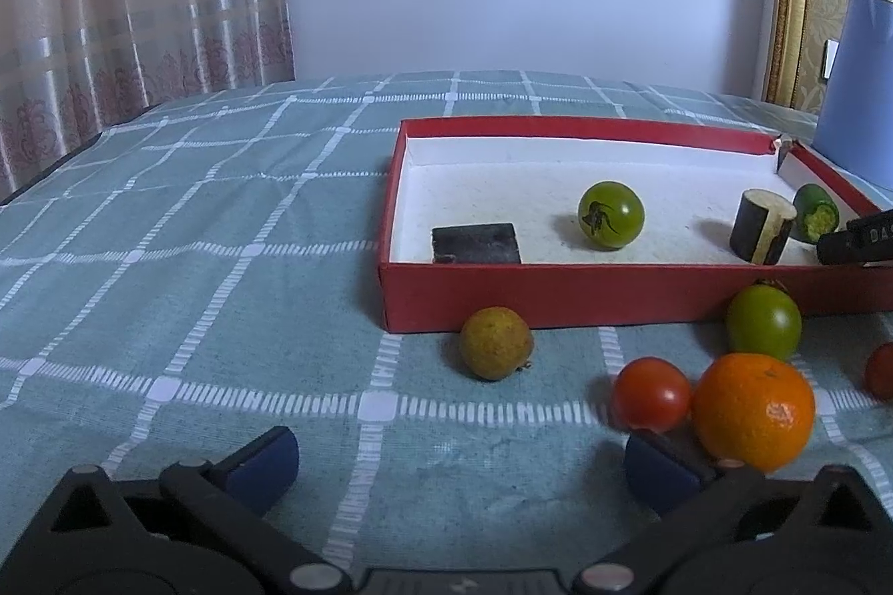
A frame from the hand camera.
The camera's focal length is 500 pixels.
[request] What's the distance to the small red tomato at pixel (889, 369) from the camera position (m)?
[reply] 0.155 m
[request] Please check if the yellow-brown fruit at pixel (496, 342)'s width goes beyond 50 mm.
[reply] No
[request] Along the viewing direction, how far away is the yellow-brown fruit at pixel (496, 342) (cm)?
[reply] 16.8 cm
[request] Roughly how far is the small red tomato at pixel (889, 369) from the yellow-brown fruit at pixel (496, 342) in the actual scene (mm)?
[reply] 174 mm
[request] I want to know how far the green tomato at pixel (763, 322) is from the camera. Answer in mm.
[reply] 169 mm
